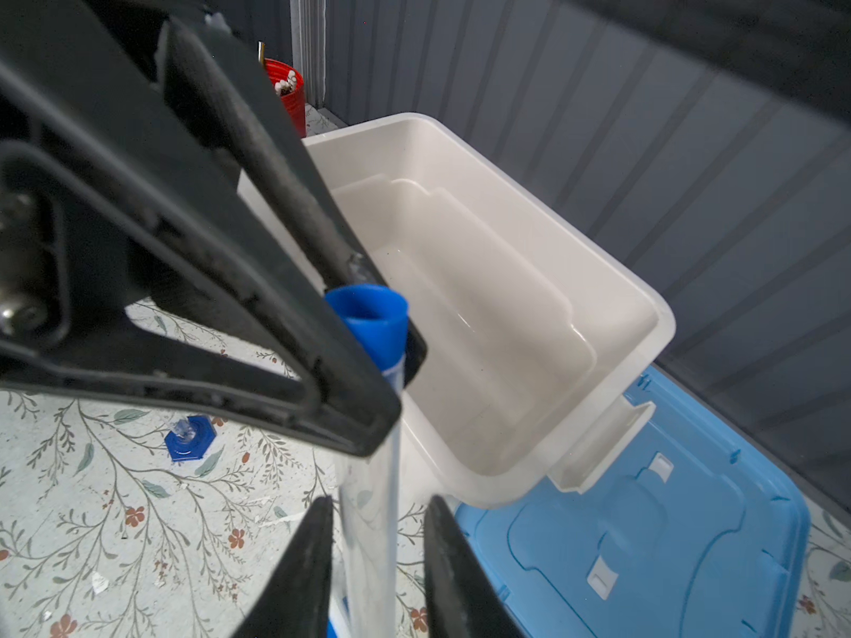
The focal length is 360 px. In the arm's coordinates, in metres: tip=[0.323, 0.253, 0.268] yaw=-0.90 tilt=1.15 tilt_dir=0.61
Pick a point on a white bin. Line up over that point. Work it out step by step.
White bin: pixel (542, 324)
Where the gripper would land: (330, 586)
Gap right in the picture: about 0.198 m
Gap up in the picture: about 0.201 m
Picture right, in the arm's axes = (cos(yaw), sin(yaw)) = (cos(-0.90), sin(-0.90)) = (0.622, -0.783)
Picture up, in the arm's axes = (-sin(yaw), cos(yaw)) = (0.783, 0.622)
Move = gap right * picture right + gap up * picture up = 0.198 * (0.622, -0.783) + 0.201 * (0.783, 0.622) = (0.281, -0.030) m
Goal = tip + move = (0.323, 0.253) + (0.281, -0.030) = (0.604, 0.223) m
Distance to move = sqrt(0.281^2 + (-0.030)^2) = 0.283 m
Lined up already (within 0.02 m)? 0.283 >= 0.02, so no
